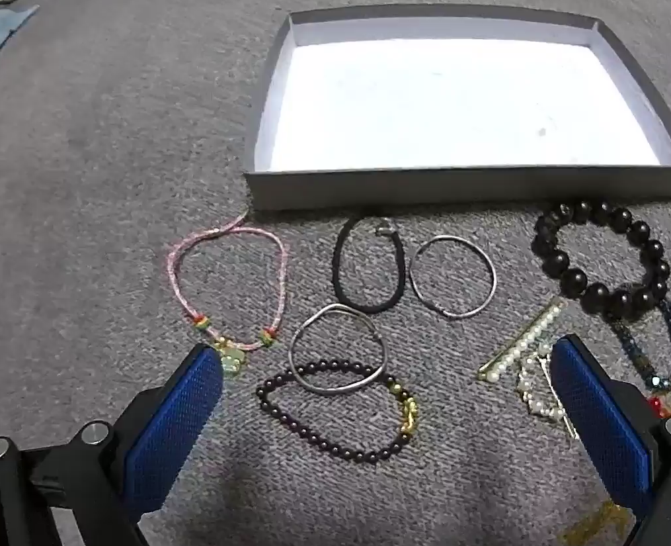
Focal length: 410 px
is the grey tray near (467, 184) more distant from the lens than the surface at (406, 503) yes
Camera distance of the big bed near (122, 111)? 12.1 inches
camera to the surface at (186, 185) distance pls 10.3 inches
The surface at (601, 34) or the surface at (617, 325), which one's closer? the surface at (617, 325)
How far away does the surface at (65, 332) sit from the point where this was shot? 8.5 inches
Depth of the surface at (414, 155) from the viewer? 10.0 inches
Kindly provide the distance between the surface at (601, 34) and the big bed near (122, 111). 17.5 inches
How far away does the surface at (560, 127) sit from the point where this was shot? 9.9 inches
